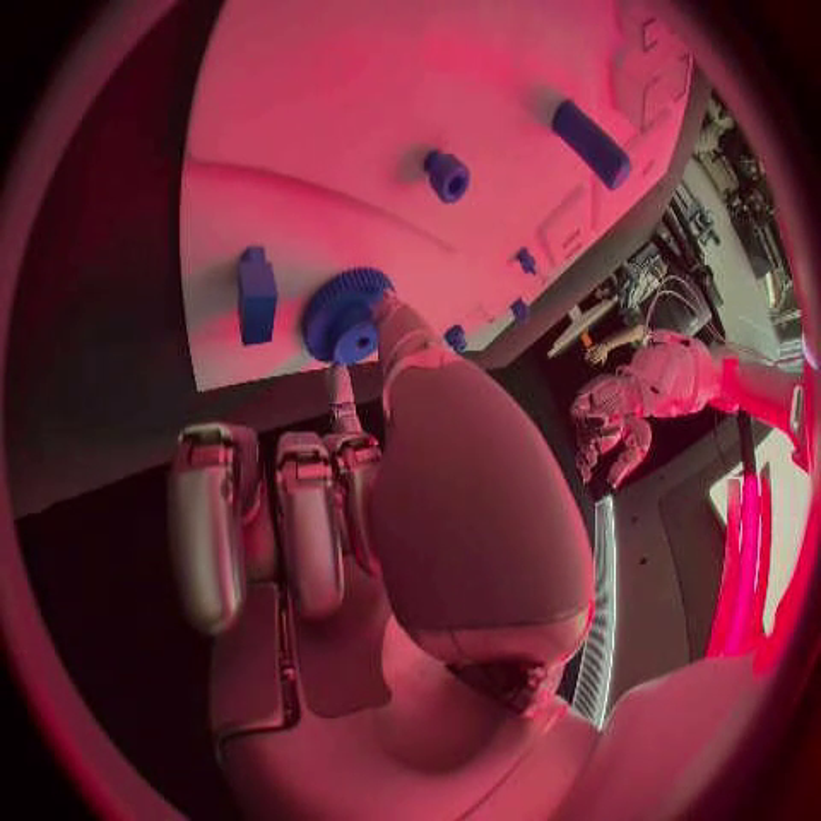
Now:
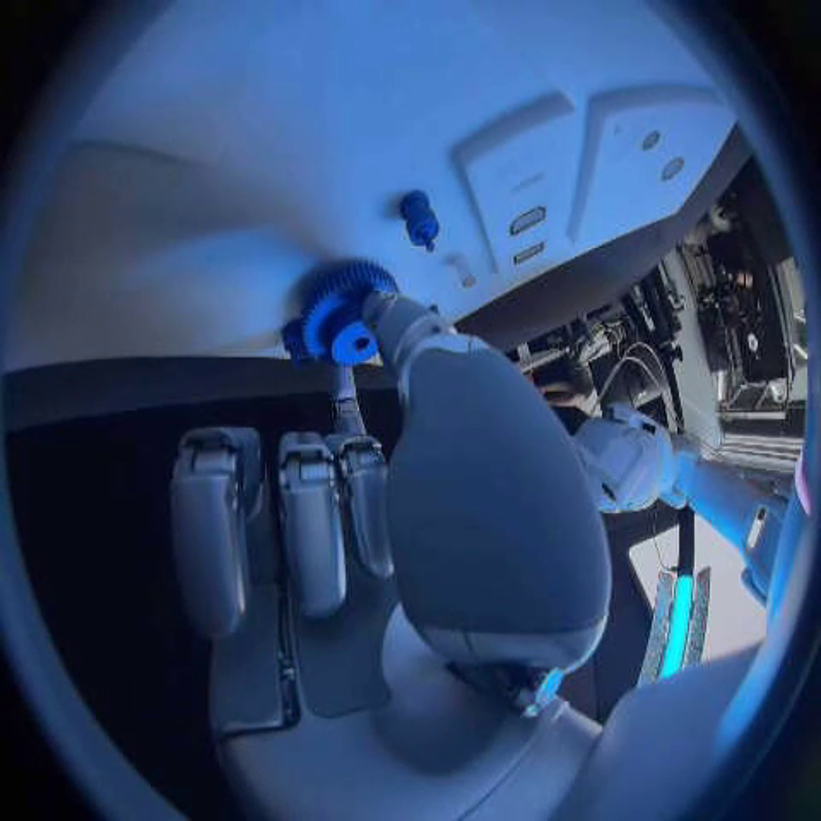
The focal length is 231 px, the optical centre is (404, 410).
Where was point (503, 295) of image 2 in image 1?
[559, 277]
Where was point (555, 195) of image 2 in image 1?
[582, 220]
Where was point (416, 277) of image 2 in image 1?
[514, 285]
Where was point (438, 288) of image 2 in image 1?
[524, 287]
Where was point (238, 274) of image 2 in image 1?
[442, 302]
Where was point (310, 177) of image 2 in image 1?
[487, 254]
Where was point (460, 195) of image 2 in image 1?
[539, 241]
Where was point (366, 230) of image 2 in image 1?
[500, 270]
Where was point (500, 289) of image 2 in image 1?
[556, 275]
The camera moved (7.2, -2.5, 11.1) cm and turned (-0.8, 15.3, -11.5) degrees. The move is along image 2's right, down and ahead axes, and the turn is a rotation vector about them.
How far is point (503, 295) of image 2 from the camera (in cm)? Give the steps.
In image 1: (559, 277)
Lens distortion: too large to triangulate
Depth by eye ≈ 21.6 cm
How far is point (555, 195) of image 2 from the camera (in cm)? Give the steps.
In image 1: (582, 220)
Lens distortion: too large to triangulate
Depth by eye ≈ 8.9 cm
